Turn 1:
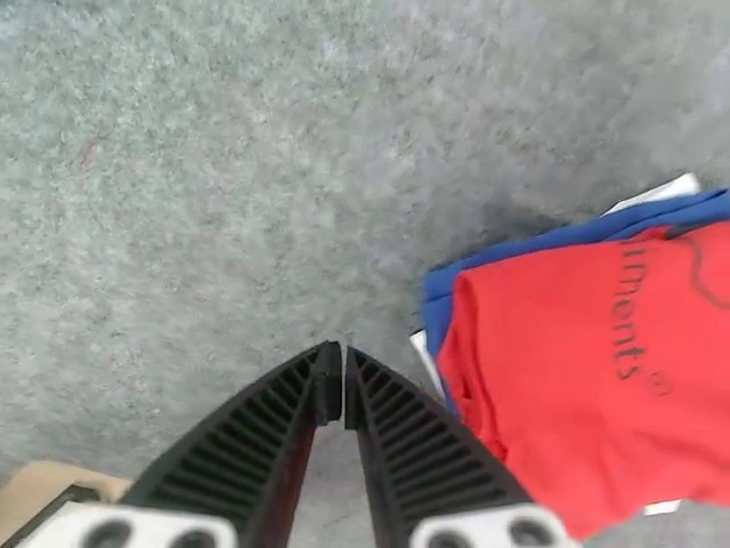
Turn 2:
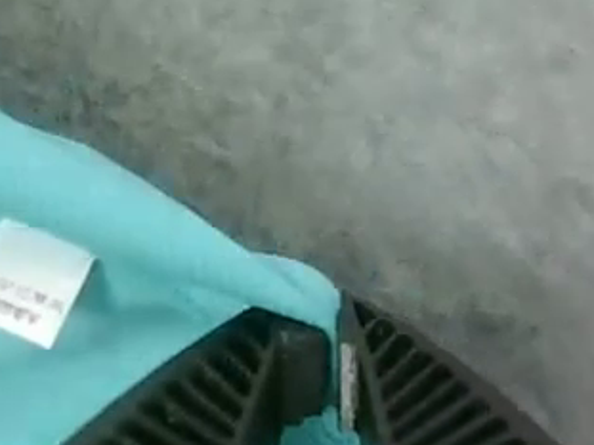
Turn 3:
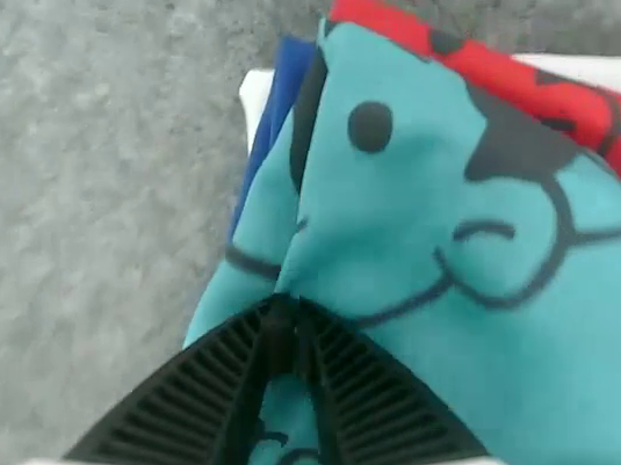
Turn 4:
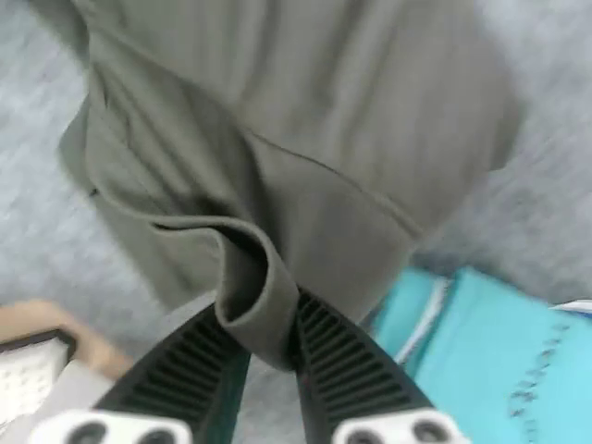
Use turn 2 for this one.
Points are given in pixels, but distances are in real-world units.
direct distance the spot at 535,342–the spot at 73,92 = 176 mm.
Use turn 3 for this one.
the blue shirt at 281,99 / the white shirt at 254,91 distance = 16 mm.
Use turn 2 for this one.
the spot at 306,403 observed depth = 128 mm.
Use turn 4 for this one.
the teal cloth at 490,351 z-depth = 217 mm.
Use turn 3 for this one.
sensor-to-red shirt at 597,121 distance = 121 mm.
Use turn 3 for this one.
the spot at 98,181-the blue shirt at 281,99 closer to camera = The blue shirt at 281,99.
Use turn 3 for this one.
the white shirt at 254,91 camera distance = 151 mm.
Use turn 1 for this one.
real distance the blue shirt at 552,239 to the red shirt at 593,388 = 75 mm.
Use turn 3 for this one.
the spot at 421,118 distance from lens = 120 mm.
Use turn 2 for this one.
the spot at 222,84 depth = 298 mm.
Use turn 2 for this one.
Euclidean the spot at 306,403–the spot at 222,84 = 187 mm.
